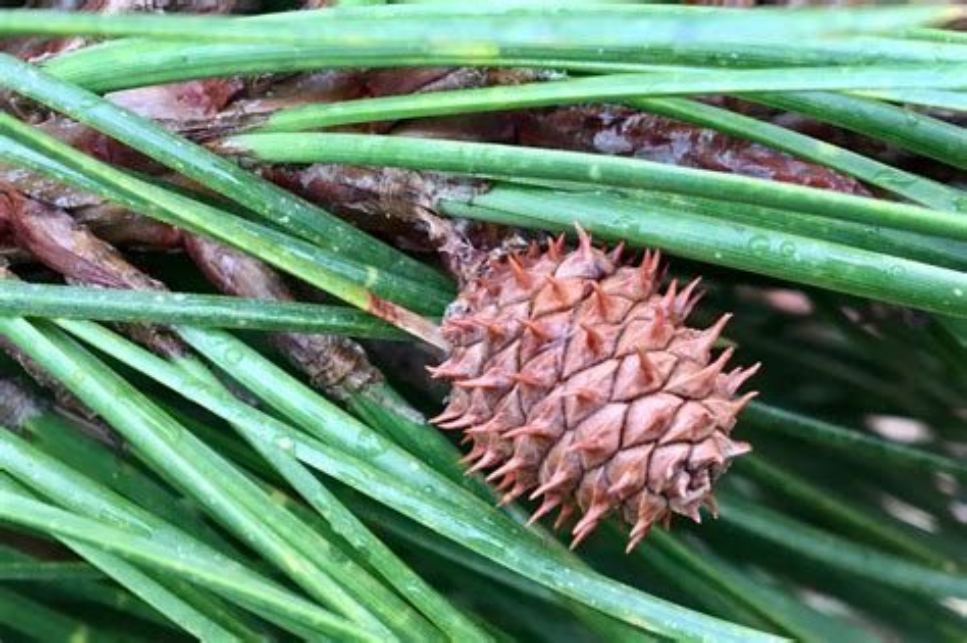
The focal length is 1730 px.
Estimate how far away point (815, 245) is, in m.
0.115
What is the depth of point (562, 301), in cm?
11.7
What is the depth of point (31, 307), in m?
0.119
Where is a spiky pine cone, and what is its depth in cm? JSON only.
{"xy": [590, 386], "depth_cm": 11.5}
